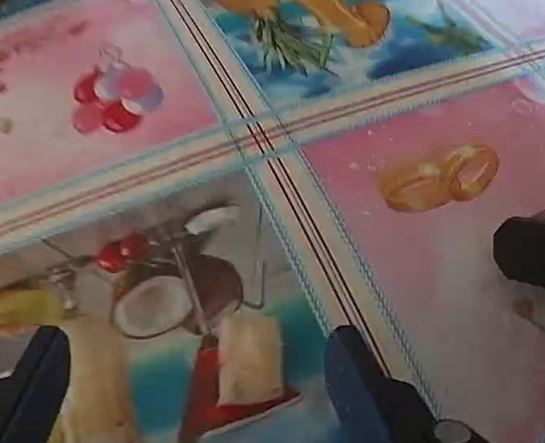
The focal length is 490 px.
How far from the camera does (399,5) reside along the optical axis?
9.15 inches

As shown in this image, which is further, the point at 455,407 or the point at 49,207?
the point at 49,207

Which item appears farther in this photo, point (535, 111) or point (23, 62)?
point (23, 62)

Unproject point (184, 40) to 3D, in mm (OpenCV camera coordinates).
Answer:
(-39, -85, 215)

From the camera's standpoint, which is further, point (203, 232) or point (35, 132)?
point (35, 132)

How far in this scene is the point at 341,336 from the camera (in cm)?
10.9

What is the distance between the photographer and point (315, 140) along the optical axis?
179mm

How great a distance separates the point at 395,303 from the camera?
0.145 meters

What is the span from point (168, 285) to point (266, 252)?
32 millimetres

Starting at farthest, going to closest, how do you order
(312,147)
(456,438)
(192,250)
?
(312,147)
(192,250)
(456,438)

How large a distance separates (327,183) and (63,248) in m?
0.093

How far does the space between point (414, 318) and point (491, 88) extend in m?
0.117

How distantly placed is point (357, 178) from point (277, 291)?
0.051m

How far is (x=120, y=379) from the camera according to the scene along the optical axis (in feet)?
0.431

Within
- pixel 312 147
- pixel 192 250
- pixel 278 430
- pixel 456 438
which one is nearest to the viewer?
pixel 456 438

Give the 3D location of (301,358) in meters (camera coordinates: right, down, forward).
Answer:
(0.009, 0.039, 0.136)

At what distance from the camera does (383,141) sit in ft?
0.588

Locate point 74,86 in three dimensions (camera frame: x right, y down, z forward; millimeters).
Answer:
(-87, -61, 200)

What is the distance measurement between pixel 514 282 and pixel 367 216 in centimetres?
5.5

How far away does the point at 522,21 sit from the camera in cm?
23.0

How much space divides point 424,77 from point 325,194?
0.260 feet

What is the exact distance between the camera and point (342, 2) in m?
0.233

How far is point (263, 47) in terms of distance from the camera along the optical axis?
211 millimetres
